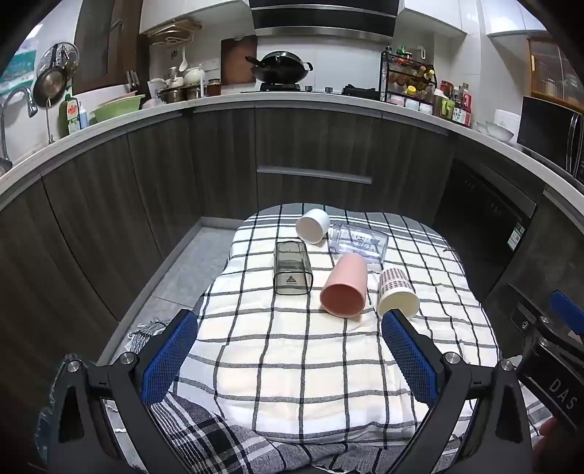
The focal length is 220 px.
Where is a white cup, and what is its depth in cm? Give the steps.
Location: (313, 224)
Edge pixels: (303, 215), (324, 236)
Size in the image = sqrt((324 - 303)^2 + (236 - 215)^2) = 30 px
Actual size ≈ 6.5 cm
Distance from the camera = focal length * actual size / size in the image = 220 * 6.5 / 30 = 47.7 cm
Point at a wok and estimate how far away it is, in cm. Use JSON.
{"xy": [278, 66], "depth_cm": 88.1}
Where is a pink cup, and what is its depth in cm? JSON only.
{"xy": [343, 293], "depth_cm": 35.4}
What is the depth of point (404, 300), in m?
0.32
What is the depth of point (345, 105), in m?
0.84
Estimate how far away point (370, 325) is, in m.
0.34
